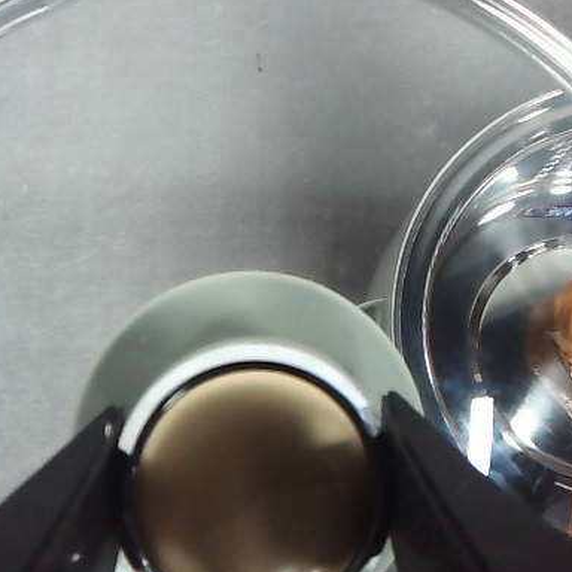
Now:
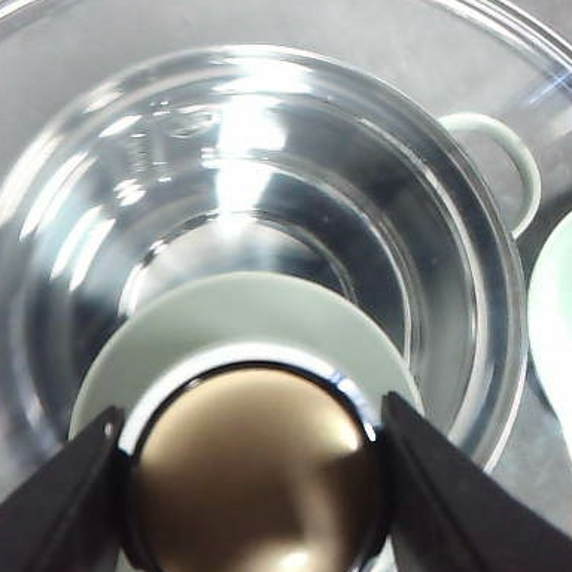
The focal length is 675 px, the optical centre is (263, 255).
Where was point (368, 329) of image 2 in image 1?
moved
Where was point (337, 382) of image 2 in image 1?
moved
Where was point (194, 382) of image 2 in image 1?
moved
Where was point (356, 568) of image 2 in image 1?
on the gripper
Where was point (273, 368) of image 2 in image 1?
moved
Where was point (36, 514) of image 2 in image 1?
on the gripper
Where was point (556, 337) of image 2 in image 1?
out of view
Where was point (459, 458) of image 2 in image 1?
on the gripper
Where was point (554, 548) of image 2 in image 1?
on the gripper
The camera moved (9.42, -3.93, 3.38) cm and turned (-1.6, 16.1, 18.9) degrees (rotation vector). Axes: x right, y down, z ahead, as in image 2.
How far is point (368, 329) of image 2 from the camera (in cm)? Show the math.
Same point in image 1: it moved, so can't triangulate
Depth by eye ≈ 12.0 cm
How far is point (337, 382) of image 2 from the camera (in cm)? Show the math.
Same point in image 1: it moved, so can't triangulate
Depth by eye ≈ 9.3 cm
